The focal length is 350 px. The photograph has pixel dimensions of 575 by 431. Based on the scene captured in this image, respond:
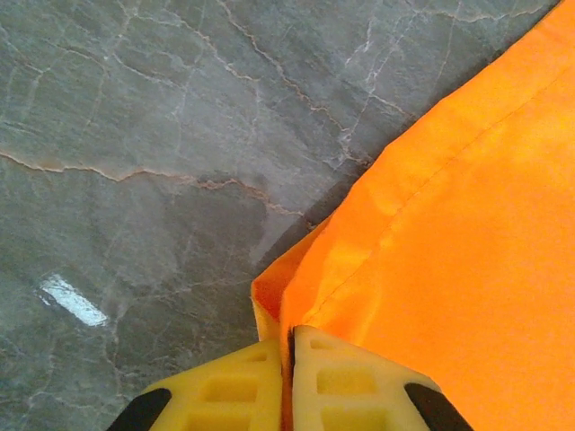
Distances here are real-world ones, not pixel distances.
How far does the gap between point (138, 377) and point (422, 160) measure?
0.365 feet

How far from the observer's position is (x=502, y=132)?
121 millimetres

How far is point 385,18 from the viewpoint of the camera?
116mm

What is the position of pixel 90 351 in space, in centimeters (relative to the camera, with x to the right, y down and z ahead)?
(-5.6, 3.9, 10.1)

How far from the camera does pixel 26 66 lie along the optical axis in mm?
97

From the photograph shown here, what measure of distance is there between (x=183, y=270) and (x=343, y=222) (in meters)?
0.051

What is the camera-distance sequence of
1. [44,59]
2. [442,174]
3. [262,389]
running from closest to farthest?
[262,389]
[44,59]
[442,174]

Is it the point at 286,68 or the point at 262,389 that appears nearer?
the point at 262,389

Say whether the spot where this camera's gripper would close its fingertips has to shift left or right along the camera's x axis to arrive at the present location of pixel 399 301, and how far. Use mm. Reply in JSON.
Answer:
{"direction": "right", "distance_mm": 37}

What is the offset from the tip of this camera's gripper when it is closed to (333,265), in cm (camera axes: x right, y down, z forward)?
(1.5, -1.9, 1.7)

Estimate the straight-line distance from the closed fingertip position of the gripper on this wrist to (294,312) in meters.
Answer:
0.011

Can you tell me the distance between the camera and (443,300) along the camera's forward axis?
11.9 centimetres

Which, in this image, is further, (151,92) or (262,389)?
(151,92)

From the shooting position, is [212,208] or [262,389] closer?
[262,389]

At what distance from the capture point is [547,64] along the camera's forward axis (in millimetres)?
122

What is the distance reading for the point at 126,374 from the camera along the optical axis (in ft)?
0.338

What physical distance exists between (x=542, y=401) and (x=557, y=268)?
0.049m

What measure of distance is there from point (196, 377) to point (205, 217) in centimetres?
5.0

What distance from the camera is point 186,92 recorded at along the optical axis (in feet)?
0.344

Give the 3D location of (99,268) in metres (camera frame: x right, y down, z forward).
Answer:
(-0.053, 0.015, 0.101)

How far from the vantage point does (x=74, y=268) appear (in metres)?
0.100

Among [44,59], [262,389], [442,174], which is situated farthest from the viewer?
[442,174]

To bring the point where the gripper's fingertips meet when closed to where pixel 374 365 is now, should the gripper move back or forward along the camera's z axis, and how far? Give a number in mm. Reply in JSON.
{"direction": "back", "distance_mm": 23}

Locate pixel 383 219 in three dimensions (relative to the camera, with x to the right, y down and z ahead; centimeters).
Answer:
(3.2, 0.1, 11.4)

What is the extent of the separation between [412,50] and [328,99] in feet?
0.114

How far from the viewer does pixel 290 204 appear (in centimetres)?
11.1

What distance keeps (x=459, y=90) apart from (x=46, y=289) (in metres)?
0.142
